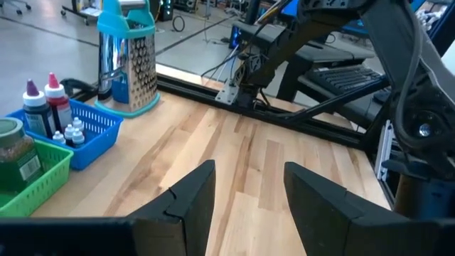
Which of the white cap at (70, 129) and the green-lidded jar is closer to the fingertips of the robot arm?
the green-lidded jar
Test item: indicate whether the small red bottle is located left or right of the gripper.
left
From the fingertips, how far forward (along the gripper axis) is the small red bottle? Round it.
12 in
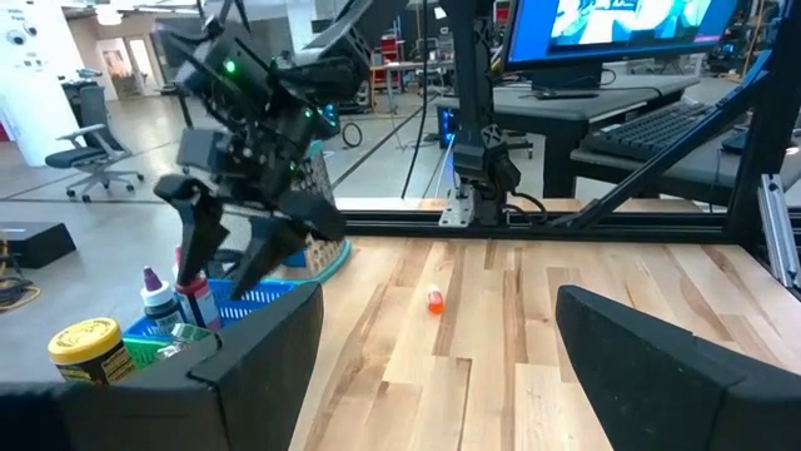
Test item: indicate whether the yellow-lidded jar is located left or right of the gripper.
left
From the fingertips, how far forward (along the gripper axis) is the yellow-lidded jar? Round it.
7 in
